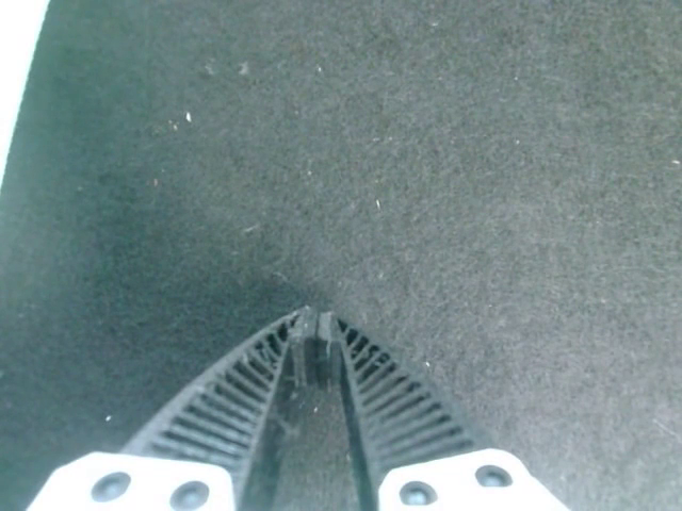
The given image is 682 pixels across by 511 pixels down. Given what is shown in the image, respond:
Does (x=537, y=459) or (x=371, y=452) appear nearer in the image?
(x=371, y=452)

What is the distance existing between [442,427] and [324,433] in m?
0.062

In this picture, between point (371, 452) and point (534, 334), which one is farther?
point (534, 334)

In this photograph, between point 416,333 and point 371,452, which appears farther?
point 416,333

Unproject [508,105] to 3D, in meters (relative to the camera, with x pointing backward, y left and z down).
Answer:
(-0.172, -0.055, -0.053)

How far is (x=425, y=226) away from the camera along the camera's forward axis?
0.165 meters

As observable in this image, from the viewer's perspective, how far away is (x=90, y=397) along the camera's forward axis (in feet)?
0.498

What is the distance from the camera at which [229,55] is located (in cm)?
16.9

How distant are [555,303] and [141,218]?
0.469ft

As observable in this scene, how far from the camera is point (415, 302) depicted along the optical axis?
0.532 feet

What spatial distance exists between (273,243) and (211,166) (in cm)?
3.4

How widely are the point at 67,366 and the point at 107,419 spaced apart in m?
0.021

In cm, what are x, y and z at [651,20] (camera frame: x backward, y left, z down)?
(-17.8, -11.1, -8.7)

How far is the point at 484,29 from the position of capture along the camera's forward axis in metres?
0.174

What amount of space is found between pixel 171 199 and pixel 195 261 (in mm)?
23

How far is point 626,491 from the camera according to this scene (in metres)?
0.156

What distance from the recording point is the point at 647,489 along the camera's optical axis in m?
0.156

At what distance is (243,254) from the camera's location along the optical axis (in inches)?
6.36

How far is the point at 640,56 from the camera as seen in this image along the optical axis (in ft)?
0.577

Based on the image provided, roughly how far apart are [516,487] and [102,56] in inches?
7.06

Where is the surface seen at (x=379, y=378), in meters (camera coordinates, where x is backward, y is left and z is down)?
(-0.104, -0.006, 0.026)
